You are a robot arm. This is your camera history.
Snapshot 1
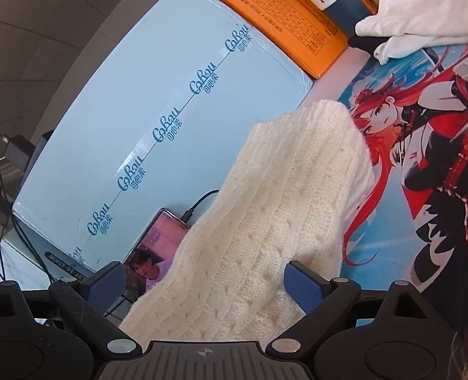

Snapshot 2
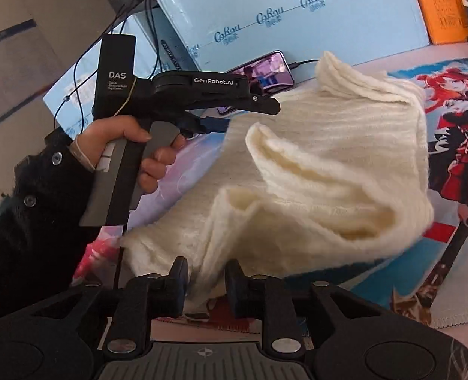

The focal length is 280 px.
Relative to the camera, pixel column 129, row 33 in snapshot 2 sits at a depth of nineteen inches.
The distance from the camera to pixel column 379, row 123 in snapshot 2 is ten inches.
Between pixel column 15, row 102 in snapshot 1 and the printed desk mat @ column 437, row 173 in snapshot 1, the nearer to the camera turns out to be the printed desk mat @ column 437, row 173 in snapshot 1.
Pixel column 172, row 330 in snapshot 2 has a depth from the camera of seven inches.
